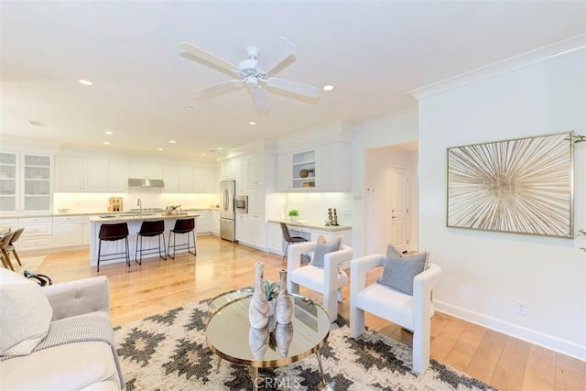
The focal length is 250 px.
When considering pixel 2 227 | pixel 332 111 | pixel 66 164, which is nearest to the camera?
pixel 332 111

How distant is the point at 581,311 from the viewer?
2.19 metres

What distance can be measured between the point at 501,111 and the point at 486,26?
0.99 m

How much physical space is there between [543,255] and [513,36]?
198 centimetres

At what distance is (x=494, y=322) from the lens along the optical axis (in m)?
2.64

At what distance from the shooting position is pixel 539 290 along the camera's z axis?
240 centimetres

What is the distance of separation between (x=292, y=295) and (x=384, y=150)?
3.74 m

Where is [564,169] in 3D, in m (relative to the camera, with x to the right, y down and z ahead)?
(2.39, -0.23, 2.23)

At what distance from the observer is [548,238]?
92.5 inches

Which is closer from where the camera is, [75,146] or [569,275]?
[569,275]

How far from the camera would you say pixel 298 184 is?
564 centimetres

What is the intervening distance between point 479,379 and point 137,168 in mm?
8526

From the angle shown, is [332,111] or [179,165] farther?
[179,165]

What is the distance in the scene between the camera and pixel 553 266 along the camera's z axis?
2.33 metres

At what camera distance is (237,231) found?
7078 mm

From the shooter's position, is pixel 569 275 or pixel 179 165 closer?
pixel 569 275

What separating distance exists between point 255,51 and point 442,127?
7.59 feet

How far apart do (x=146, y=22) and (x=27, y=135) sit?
5.99 meters

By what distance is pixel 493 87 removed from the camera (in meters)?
2.66

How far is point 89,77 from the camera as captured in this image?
109 inches

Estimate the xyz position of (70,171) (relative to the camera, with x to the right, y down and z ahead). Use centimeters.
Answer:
(-570, -61, 652)

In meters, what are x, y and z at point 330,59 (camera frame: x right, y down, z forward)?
(0.37, -1.32, 2.46)

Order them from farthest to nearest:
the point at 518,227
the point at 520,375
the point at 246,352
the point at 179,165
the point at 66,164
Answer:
the point at 179,165 > the point at 66,164 > the point at 518,227 > the point at 520,375 > the point at 246,352
